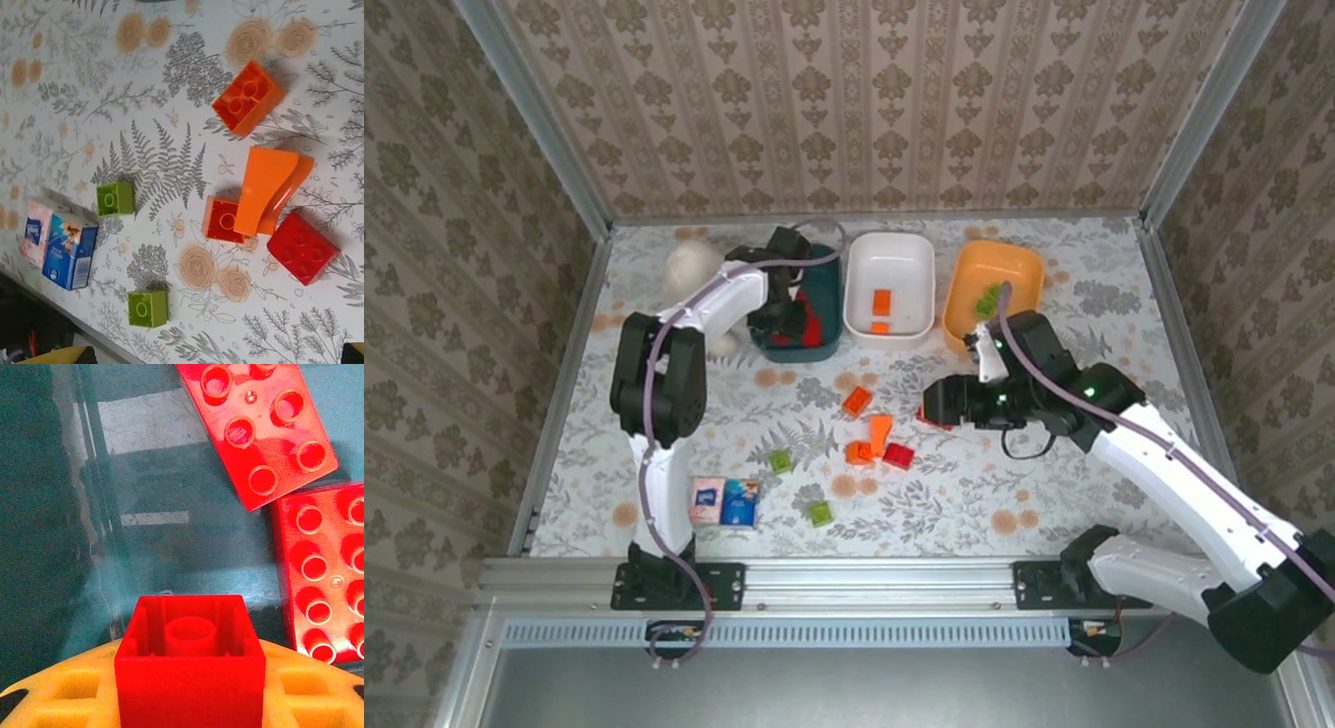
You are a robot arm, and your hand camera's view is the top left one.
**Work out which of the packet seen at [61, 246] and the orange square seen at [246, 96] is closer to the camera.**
the orange square

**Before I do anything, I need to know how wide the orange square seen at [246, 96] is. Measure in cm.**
4.8 cm

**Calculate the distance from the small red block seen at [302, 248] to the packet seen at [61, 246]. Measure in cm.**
26.8 cm

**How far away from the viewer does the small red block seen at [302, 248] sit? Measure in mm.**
257 mm

